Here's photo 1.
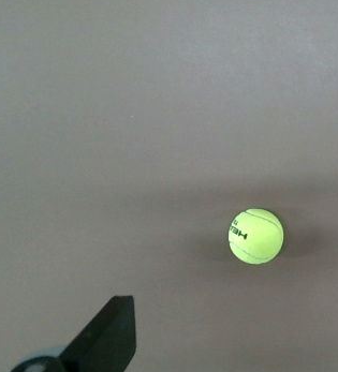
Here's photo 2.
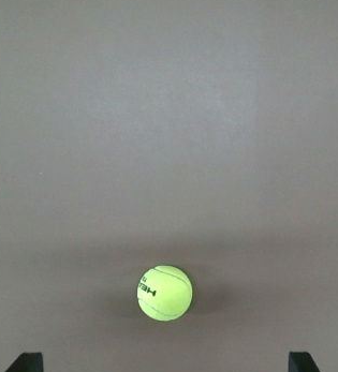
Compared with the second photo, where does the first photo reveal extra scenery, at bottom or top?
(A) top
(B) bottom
B
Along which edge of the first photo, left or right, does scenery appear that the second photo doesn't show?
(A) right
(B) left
B
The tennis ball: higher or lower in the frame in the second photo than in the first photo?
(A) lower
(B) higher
A
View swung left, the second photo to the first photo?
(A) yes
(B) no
A
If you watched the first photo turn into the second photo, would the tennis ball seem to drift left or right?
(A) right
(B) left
B
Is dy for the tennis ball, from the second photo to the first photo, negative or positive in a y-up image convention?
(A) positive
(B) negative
A
